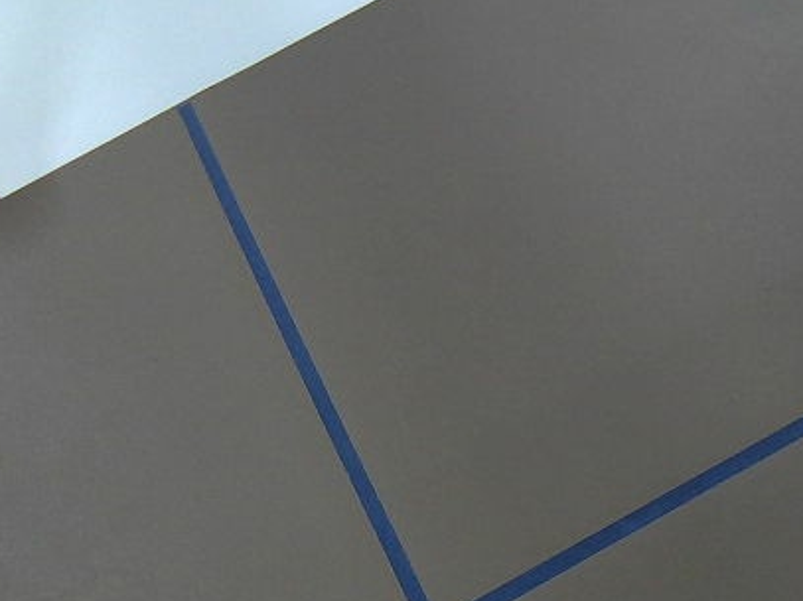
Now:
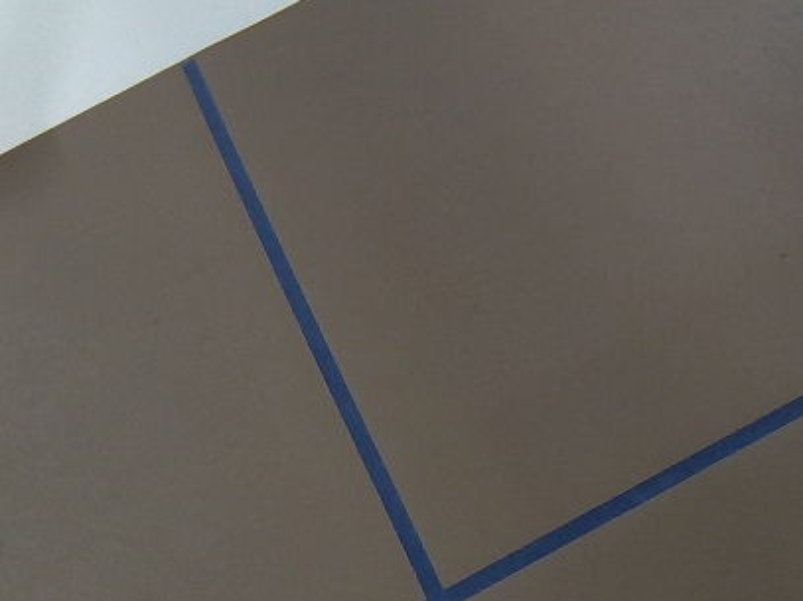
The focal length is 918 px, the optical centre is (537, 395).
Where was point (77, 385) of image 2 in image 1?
[79, 423]
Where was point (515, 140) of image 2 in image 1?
[504, 178]
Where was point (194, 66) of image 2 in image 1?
[190, 109]
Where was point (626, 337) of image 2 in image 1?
[614, 370]
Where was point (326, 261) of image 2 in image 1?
[321, 298]
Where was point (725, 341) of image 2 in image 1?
[710, 373]
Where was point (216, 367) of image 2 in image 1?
[214, 404]
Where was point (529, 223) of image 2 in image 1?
[518, 259]
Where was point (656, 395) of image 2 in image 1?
[643, 426]
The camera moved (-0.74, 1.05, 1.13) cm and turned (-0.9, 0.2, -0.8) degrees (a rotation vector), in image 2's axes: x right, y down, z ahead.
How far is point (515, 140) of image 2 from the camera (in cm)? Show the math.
Same point in image 1: (504, 178)
Lens distortion: small
Without the rotation = (504, 178) rotated by (0.9, -0.2, 0.8) degrees = (504, 162)
Shift in y = 162 - 140 = 22 px
Pixels from centre = 162 - 395 = -233 px
Depth = (focal length · move down - pixels from centre · move ahead) / shift = (918 · 1.05 - (-233) · 1.13) / 22 = (963.9 - (-263.29)) / 22 = 1227.19 / 22 = 55.8 cm
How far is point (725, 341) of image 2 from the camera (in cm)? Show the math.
Same point in image 1: (710, 373)
Lens distortion: small
Without the rotation = (710, 373) rotated by (0.9, -0.2, 0.8) degrees = (707, 361)
Shift in y = 361 - 341 = 20 px
Pixels from centre = 361 - 395 = -34 px
Depth = (focal length · move down - pixels from centre · move ahead) / shift = (918 · 1.05 - (-34) · 1.13) / 20 = (963.9 - (-38.42)) / 20 = 1002.32 / 20 = 50.1 cm
